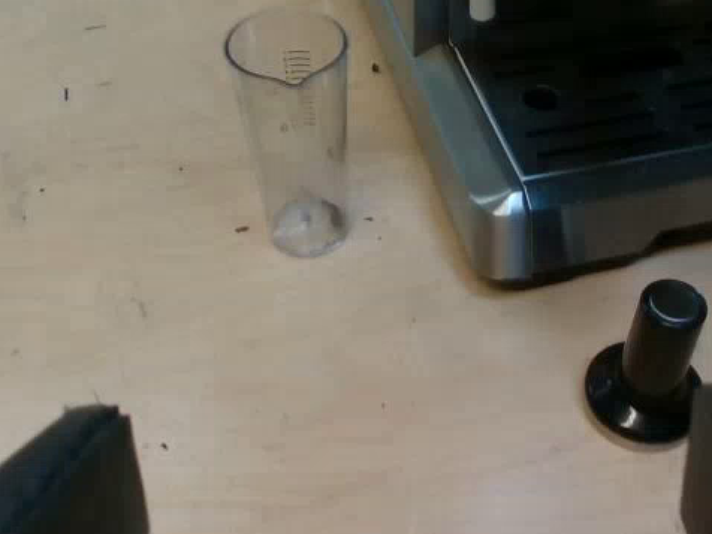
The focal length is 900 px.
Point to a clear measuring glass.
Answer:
(287, 130)

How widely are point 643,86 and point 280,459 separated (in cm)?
24.8

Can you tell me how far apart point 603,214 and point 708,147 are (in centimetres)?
5.9

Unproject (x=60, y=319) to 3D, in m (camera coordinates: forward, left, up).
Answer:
(0.430, 0.137, -0.024)

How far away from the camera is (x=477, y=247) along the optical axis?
413mm

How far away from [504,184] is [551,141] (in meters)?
0.04

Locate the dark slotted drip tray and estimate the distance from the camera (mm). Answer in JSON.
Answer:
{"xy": [664, 97], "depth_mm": 432}

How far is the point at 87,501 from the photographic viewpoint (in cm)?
10.0

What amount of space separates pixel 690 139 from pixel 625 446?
0.475 feet

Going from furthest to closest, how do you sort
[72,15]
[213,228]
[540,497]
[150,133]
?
[72,15], [150,133], [213,228], [540,497]

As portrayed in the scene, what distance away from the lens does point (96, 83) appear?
55.2cm

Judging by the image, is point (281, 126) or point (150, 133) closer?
point (281, 126)

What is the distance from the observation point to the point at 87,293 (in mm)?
440

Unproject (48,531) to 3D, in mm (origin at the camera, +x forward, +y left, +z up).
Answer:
(91, 30, -26)

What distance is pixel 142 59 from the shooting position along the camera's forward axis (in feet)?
1.86

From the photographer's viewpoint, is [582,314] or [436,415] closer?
[436,415]

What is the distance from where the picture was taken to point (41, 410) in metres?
0.40

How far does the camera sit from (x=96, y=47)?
1.891ft

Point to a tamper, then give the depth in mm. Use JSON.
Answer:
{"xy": [651, 361], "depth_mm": 346}

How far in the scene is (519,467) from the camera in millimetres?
367
